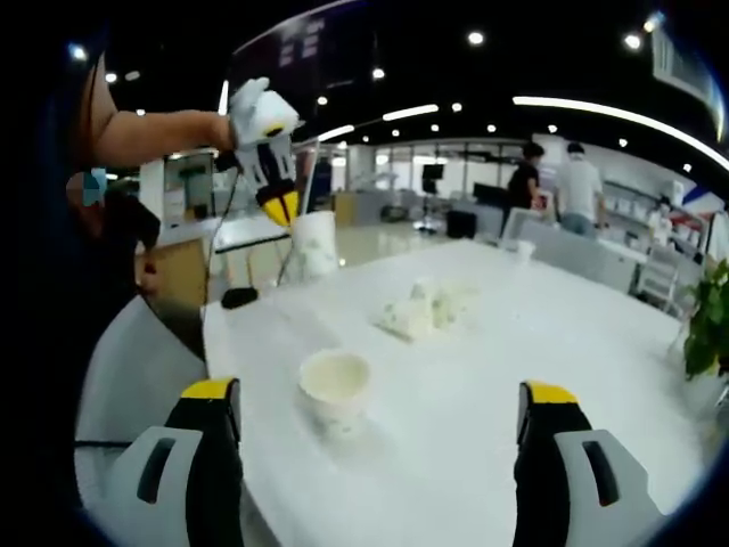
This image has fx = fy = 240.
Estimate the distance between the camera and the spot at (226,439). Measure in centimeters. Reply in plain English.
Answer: The spot at (226,439) appears at a camera distance of 5.7 cm.
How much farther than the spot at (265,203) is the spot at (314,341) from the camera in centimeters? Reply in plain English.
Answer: From the camera, the spot at (314,341) is more distant than the spot at (265,203) by 13.9 cm.
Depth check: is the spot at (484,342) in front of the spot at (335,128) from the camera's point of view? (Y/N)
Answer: Y
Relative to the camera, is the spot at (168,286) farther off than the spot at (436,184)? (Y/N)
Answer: N
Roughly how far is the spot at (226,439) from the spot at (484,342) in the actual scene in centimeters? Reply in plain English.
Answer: Straight-line distance, the spot at (226,439) to the spot at (484,342): 45.7 cm.
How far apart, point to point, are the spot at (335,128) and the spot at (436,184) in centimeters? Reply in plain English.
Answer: Taking depth into account, the spot at (335,128) and the spot at (436,184) are 273.1 cm apart.
